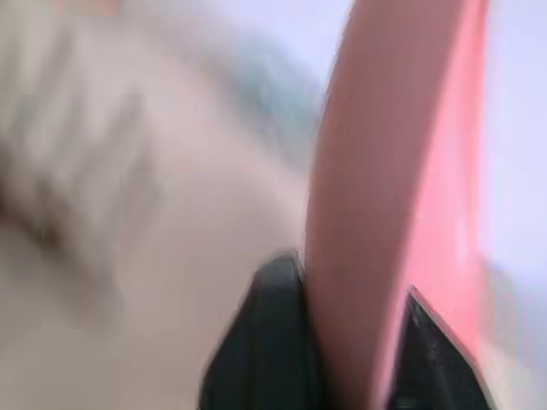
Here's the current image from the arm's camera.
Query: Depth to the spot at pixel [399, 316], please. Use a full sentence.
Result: The camera is separated from the spot at pixel [399, 316] by 6.1 centimeters.
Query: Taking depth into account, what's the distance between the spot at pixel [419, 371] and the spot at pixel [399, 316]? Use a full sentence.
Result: The 3D distance between the spot at pixel [419, 371] and the spot at pixel [399, 316] comes to 0.7 centimeters.
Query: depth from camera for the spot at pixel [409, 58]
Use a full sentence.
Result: The spot at pixel [409, 58] appears at a camera distance of 6.4 centimeters.
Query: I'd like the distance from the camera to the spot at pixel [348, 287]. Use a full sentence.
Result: In this image, the depth of the spot at pixel [348, 287] is roughly 6.3 centimeters.
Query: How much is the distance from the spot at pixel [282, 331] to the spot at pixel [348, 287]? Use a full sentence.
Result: The spot at pixel [282, 331] and the spot at pixel [348, 287] are 1.1 centimeters apart.
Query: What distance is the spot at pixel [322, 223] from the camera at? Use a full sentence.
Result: The spot at pixel [322, 223] is at a depth of 6.8 centimeters.
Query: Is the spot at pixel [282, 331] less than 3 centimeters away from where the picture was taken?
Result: no
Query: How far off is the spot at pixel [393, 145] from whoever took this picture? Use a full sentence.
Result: The distance between the camera and the spot at pixel [393, 145] comes out to 6.2 centimeters.
